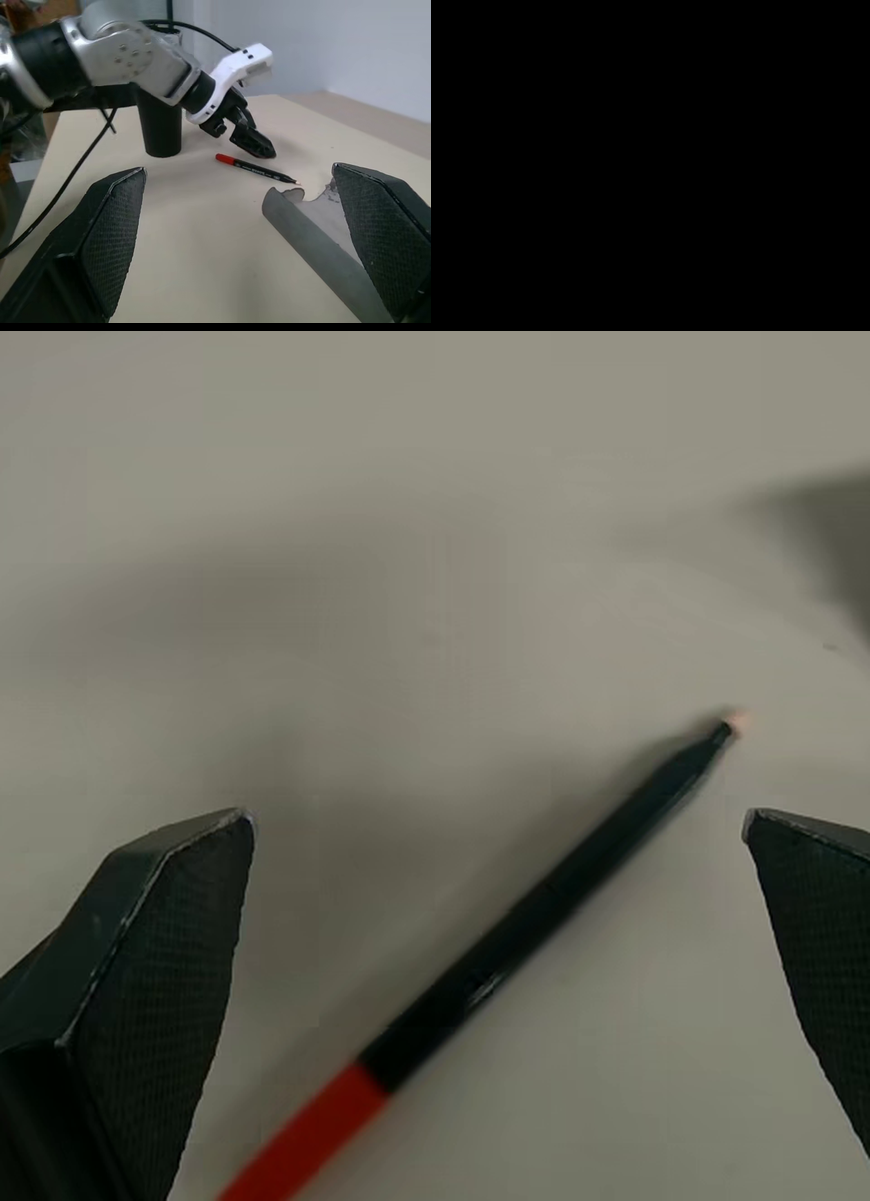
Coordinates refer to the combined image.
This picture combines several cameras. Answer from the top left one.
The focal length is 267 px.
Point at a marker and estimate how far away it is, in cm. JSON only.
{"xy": [256, 168], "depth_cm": 37.2}
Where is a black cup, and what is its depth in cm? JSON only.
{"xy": [162, 128], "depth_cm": 38.8}
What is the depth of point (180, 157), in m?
0.41
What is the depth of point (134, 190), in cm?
8.8
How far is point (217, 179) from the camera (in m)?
0.36
